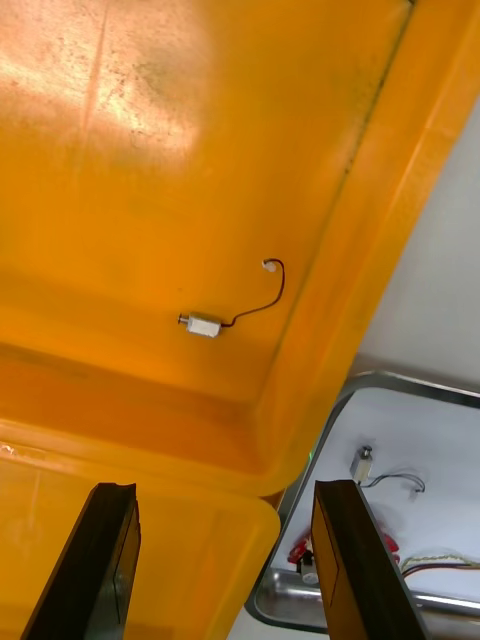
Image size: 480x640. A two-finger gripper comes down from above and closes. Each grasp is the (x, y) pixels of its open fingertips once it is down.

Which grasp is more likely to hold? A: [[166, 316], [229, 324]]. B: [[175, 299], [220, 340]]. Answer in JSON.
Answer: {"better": "A", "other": "blocked"}

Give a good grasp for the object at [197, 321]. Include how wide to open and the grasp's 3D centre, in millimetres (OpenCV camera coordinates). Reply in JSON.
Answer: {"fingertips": [[193, 343], [203, 299]], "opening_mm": 33, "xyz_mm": [-21, 8, 261]}

